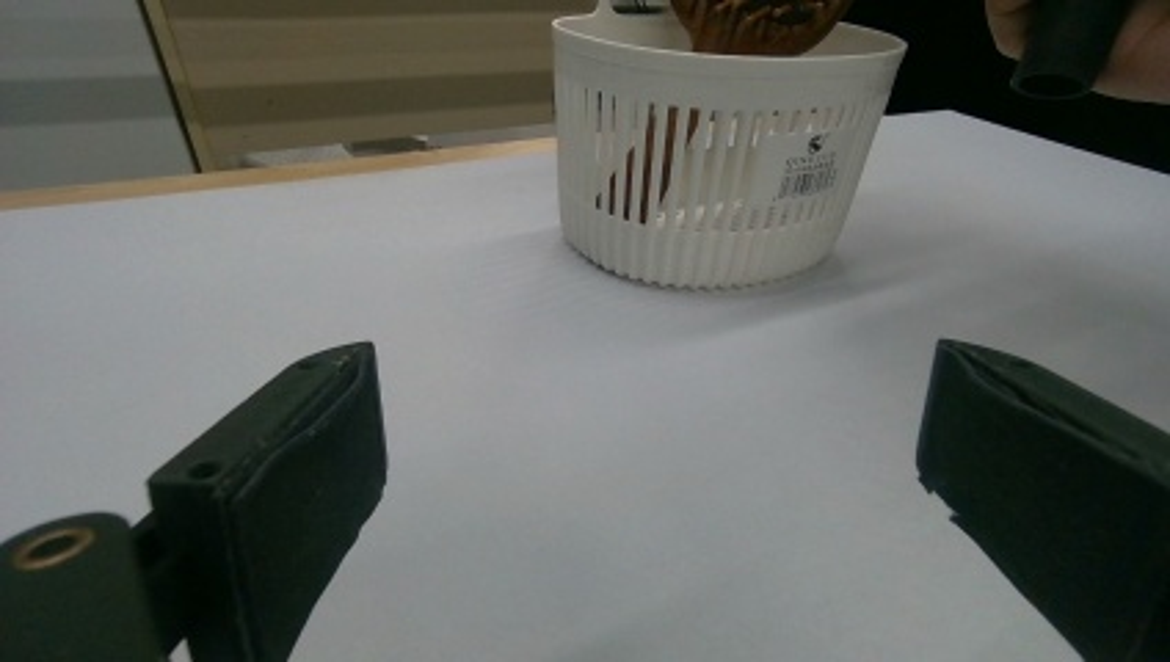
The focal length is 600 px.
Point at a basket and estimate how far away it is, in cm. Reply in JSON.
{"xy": [713, 144], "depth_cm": 23.2}
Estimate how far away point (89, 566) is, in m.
0.051
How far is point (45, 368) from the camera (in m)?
0.214
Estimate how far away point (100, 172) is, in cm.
113.6
